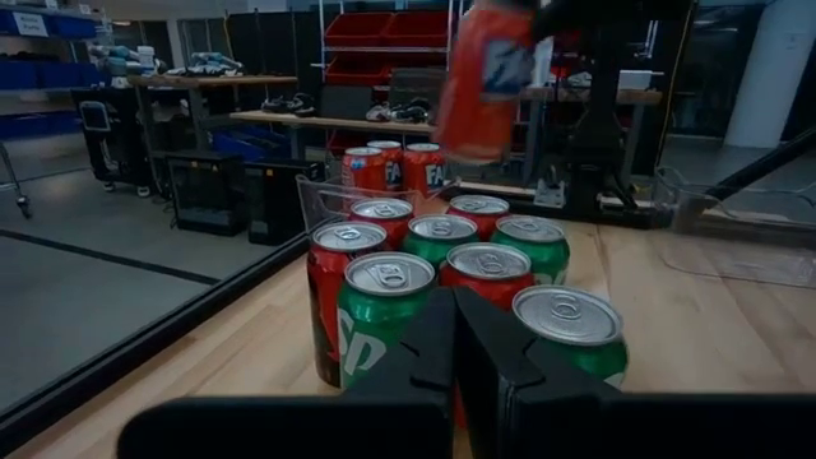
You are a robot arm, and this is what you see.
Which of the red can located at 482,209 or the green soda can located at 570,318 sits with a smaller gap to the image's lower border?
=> the green soda can
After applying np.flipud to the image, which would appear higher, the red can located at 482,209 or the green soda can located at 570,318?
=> the green soda can
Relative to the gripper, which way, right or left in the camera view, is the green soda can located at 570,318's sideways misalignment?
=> right
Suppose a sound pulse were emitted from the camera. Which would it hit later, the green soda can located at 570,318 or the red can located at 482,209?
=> the red can
